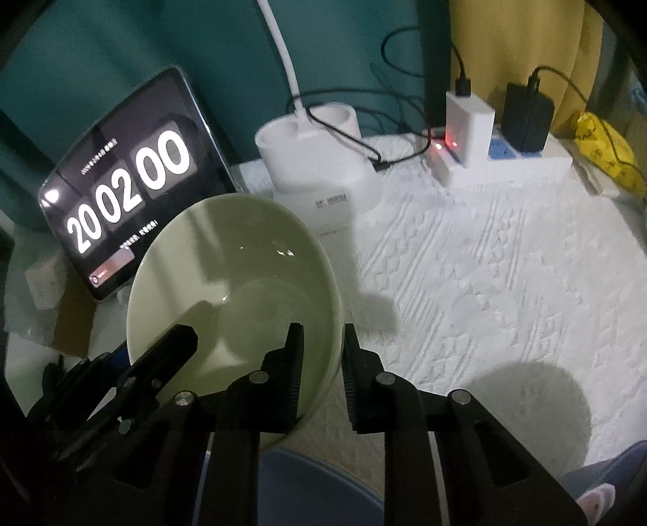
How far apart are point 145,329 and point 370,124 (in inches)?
10.72

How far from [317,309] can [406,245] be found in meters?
0.092

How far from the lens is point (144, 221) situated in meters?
0.208

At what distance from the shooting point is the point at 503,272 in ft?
0.502

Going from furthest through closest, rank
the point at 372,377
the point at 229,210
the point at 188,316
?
1. the point at 188,316
2. the point at 229,210
3. the point at 372,377

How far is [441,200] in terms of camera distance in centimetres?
19.8

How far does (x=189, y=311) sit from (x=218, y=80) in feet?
0.683

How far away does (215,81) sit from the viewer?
0.576 feet

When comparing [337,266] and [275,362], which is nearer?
[275,362]

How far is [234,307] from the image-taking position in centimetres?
15.6

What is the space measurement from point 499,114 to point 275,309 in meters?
0.298

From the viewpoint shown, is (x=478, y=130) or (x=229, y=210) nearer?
(x=229, y=210)

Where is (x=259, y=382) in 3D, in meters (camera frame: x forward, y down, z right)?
(0.075, 0.039, -0.020)

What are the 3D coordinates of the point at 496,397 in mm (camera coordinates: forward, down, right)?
(115, 87, 115)

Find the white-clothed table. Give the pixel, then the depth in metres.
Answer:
(485, 263), 0.161 metres

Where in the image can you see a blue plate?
(307, 486)

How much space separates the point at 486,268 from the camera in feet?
0.521

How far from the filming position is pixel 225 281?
0.153 m

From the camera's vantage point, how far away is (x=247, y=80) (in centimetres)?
17.7
